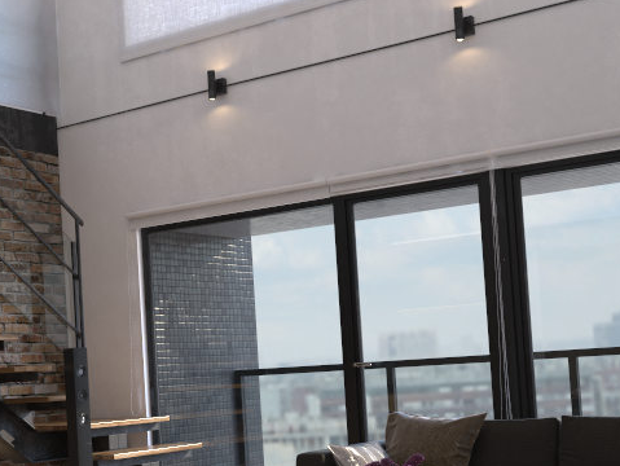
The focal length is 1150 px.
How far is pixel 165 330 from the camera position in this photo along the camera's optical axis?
7.78m

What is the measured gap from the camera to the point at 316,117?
718cm

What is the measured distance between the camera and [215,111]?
7593mm

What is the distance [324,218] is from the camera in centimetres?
718

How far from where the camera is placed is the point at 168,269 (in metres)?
7.79

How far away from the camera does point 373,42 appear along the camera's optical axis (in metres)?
7.01

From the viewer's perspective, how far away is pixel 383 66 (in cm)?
696

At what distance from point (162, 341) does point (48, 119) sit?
6.11 feet

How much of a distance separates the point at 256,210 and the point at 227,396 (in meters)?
1.23

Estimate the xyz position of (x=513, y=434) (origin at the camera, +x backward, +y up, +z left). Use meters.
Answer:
(-5.86, -1.02, -1.02)

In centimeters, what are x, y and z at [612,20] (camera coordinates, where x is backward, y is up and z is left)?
(-627, 110, -157)

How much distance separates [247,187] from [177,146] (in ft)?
2.13

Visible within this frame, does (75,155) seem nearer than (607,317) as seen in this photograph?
No

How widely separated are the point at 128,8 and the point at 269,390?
112 inches

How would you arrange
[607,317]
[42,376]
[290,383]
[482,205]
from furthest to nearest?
1. [42,376]
2. [290,383]
3. [482,205]
4. [607,317]

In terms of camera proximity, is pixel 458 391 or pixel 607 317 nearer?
pixel 607 317

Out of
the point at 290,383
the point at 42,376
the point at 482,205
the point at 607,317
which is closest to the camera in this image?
the point at 607,317

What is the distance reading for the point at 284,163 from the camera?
7.28 meters

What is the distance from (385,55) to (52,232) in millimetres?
2239

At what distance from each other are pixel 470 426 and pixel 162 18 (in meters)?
3.63

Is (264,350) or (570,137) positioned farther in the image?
(264,350)

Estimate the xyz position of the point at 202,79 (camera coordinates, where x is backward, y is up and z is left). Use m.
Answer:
(-7.67, 1.01, 0.72)

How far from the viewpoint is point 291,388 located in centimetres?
721
